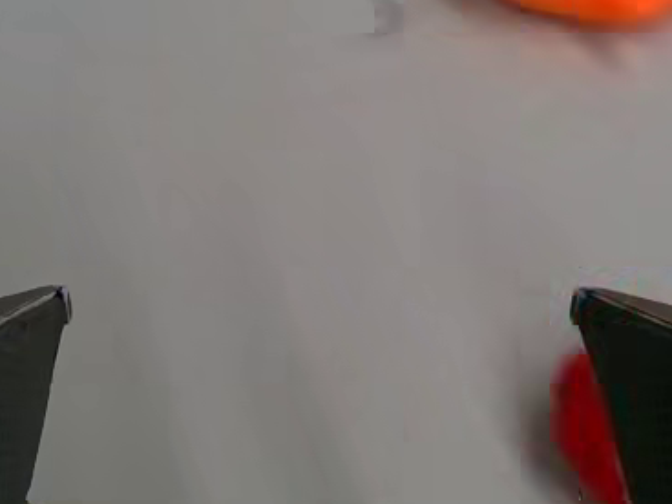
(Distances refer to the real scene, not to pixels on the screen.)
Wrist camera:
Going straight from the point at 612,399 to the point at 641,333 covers 13 millimeters.
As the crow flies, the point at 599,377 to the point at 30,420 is 75 millimeters.
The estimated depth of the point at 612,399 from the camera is 97 millimeters.
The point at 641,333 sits 89 millimeters from the camera.
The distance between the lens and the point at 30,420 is 85 millimeters.
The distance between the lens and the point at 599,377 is 102 millimeters.
